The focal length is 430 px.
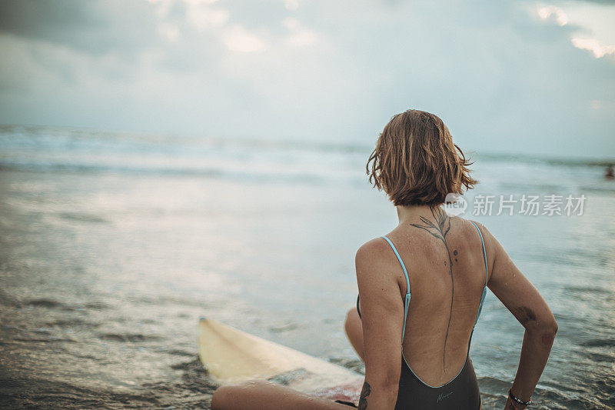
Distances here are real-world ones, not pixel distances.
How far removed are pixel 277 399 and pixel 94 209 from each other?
24.2 feet

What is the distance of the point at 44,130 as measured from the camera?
26.8 metres

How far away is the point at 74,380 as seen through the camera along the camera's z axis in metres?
2.53

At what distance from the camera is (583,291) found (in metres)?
4.31

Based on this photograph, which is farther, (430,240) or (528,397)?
(528,397)

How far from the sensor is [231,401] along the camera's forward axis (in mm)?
1779

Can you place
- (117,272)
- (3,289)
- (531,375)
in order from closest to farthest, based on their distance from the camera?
(531,375), (3,289), (117,272)

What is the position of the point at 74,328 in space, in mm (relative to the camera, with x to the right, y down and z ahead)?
(-1718, 914, 3211)

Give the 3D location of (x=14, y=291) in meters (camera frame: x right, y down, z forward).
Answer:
(-2.61, 0.77, 3.87)

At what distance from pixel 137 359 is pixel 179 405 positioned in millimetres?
655

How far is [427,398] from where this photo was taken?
61.3 inches

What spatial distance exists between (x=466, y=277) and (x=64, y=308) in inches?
131

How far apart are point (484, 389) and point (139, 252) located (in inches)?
170

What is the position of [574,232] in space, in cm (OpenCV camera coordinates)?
(461, 48, 750)

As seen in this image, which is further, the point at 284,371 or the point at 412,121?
the point at 284,371

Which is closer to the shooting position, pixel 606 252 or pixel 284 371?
pixel 284 371

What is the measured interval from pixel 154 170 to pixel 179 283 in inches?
446

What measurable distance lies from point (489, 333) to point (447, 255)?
2210 millimetres

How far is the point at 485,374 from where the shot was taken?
2715 mm

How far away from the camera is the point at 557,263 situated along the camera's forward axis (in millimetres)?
5457

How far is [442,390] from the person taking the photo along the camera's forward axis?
1.58m

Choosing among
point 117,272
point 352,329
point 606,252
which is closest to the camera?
point 352,329

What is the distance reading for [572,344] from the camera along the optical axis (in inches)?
123
